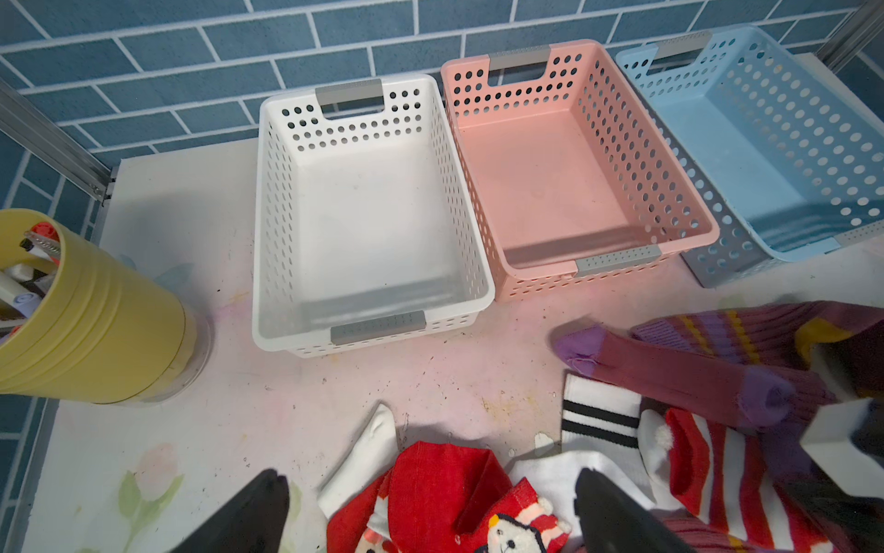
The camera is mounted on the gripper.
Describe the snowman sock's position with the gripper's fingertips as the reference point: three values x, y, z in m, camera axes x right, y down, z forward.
0.008, 0.095, 0.162
